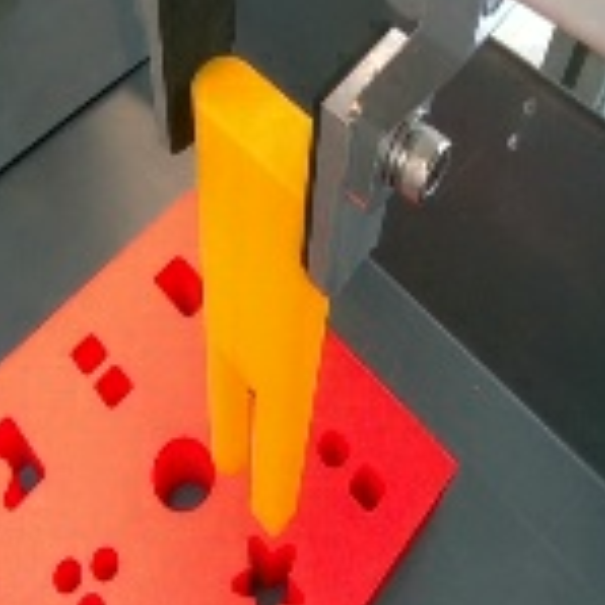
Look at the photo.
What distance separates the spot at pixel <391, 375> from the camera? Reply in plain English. The distance from the camera to the spot at pixel <391, 375> is 0.460 m.
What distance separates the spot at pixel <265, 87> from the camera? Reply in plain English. The distance from the camera to the spot at pixel <265, 87> is 0.150 m.
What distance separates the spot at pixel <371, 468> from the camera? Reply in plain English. The distance from the camera to the spot at pixel <371, 468> is 0.373 m.
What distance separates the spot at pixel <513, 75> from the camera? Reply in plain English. The distance from the camera to the spot at pixel <513, 75> is 0.394 m.
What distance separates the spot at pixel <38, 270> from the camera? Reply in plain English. The distance from the camera to the spot at pixel <38, 270> is 0.471 m.
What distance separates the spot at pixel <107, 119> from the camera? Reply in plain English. The distance from the camera to the spot at pixel <107, 119> is 0.551 m.
